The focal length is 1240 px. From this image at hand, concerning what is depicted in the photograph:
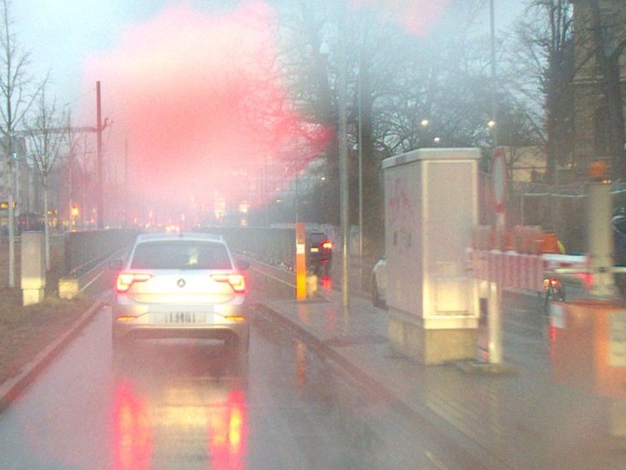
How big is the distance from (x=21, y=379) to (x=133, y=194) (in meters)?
3.16

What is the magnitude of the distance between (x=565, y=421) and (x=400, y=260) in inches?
222

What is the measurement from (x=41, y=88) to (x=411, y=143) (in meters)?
17.9

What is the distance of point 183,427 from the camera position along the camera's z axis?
1415cm

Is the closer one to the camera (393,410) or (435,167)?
(393,410)

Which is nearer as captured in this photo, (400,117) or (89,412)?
(400,117)

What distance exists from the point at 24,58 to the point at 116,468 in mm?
16560

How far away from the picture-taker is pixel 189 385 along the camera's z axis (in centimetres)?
1422

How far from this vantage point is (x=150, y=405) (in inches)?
555

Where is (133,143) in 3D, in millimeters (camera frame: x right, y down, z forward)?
(-2065, -999, 14150)

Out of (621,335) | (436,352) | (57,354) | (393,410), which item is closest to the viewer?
(621,335)

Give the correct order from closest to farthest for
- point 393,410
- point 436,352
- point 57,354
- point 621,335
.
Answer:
point 621,335 → point 393,410 → point 436,352 → point 57,354

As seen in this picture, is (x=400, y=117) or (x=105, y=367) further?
(x=105, y=367)

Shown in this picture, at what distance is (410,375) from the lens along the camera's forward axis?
12883 mm

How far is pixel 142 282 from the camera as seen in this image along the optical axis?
14141 millimetres

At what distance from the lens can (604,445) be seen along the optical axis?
7.95m

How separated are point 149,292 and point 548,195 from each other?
18.7 feet

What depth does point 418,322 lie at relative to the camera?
1371cm

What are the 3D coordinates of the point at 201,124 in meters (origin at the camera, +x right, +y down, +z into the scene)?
(-1.30, -1.22, 14.28)

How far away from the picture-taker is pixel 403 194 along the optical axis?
14090 mm

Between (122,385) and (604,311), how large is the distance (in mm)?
7508

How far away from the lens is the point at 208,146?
1431cm

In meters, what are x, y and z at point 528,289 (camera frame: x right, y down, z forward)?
(1.77, 0.42, 10.31)
